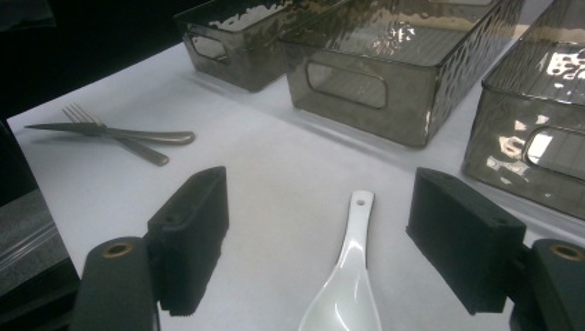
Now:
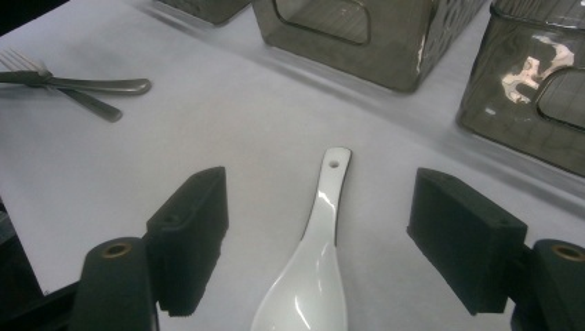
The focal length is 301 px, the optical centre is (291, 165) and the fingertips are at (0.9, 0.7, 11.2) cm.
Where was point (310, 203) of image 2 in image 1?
[342, 235]
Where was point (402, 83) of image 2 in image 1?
[414, 140]
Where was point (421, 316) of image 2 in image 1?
out of view
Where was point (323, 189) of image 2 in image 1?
[353, 223]
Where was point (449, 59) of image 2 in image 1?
[450, 123]
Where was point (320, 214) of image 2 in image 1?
[352, 243]
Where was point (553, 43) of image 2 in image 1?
[534, 110]
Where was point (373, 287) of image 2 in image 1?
[402, 307]
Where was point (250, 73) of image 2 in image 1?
[282, 130]
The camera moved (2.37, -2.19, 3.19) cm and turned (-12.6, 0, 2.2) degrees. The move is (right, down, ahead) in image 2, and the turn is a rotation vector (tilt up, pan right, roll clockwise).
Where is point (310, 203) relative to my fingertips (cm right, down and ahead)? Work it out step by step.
Same point in image 1: (342, 235)
Lens distortion: small
Without the rotation = (342, 235) rotated by (12.6, 0, -2.2) degrees = (342, 166)
Disparity in y = 166 - 203 = -37 px
Pixels from centre = 166 - 165 = 1 px
Depth = (focal length × move down - pixels from centre × move ahead) / disparity = (301 × (-2.19) - 1 × 3.19) / (-37) = (-659.19 - 3.19) / (-37) = -662.38 / (-37) = 17.9 cm
Right of the camera = (x - centre x) × depth / focal length = (310 - 291) × 17.9 / 301 = 1.1 cm
Down from the camera = (y - centre y) × depth / focal length = (203 - 165) × 17.9 / 301 = 2.3 cm
Offset = (right, down, depth) - fingertips = (1.1, 2.3, 17.9) - (0.9, 0.7, 11.2) = (0.2, 1.6, 6.7) cm
Between the fingers? no
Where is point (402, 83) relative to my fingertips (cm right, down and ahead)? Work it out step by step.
Same point in image 1: (414, 140)
Lens distortion: small
Without the rotation = (414, 140) rotated by (12.6, 0, -2.2) degrees = (417, 66)
Disparity in y = 66 - 83 = -17 px
Pixels from centre = 66 - 165 = -99 px
Depth = (focal length × move down - pixels from centre × move ahead) / disparity = (301 × (-2.19) - (-99) × 3.19) / (-17) = (-659.19 - (-315.81)) / (-17) = -343.38 / (-17) = 20.2 cm
Right of the camera = (x - centre x) × depth / focal length = (402 - 291) × 20.2 / 301 = 7.4 cm
Down from the camera = (y - centre y) × depth / focal length = (83 - 165) × 20.2 / 301 = -5.5 cm
Offset = (right, down, depth) - fingertips = (7.4, -5.5, 20.2) - (0.9, 0.7, 11.2) = (6.5, -6.2, 9.0) cm
Between the fingers? no
